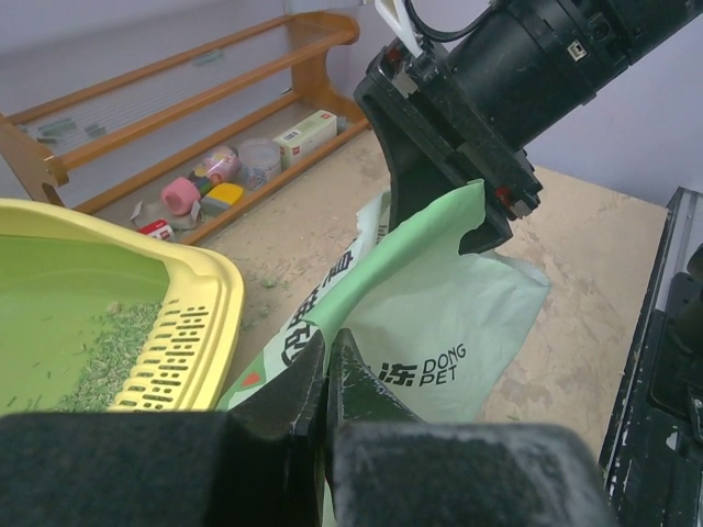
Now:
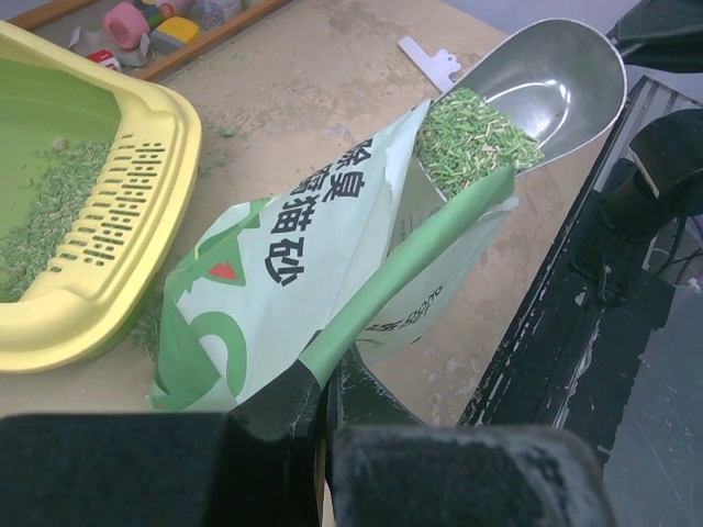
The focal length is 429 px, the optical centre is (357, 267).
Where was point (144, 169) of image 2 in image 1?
[187, 334]
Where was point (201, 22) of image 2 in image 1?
[245, 185]
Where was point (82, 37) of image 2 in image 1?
[143, 210]
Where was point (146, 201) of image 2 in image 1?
[188, 369]
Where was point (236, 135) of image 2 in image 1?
[277, 285]
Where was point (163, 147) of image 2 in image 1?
[206, 310]
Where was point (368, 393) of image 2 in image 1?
on the gripper
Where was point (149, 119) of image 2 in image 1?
[195, 283]
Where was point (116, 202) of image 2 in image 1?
[160, 370]
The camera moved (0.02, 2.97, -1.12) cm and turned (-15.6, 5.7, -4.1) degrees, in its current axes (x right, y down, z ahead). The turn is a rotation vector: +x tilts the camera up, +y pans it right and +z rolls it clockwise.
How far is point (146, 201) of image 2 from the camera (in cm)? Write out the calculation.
In image 1: (188, 369)
Lens distortion: small
Without the rotation = (188, 369) rotated by (15.6, -5.7, 4.1) degrees = (138, 238)
Shift in y = 238 - 201 = 37 px
Pixels from centre = 238 - 267 = -29 px
Depth = (focal length × move down - pixels from centre × move ahead) / shift = (429 × 2.97 - (-29) × (-1.12)) / 37 = (1274.13 - 32.48) / 37 = 1241.65 / 37 = 33.6 cm
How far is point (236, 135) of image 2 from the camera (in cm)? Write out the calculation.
In image 1: (277, 285)
Lens distortion: small
Without the rotation = (277, 285) rotated by (15.6, -5.7, 4.1) degrees = (232, 158)
Shift in y = 158 - 135 = 23 px
Pixels from centre = 158 - 267 = -109 px
Depth = (focal length × move down - pixels from centre × move ahead) / shift = (429 × 2.97 - (-109) × (-1.12)) / 23 = (1274.13 - 122.08) / 23 = 1152.05 / 23 = 50.1 cm
